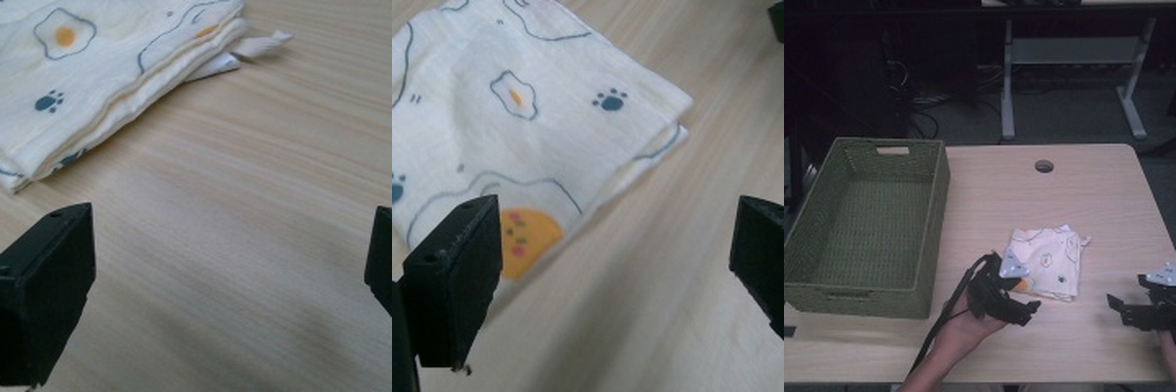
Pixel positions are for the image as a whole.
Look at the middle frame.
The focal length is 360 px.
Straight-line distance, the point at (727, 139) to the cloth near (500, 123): 4.8 inches.
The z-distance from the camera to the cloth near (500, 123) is 7.0 inches.
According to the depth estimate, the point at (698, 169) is 7.3 inches from the camera.
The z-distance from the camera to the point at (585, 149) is 7.0 inches.
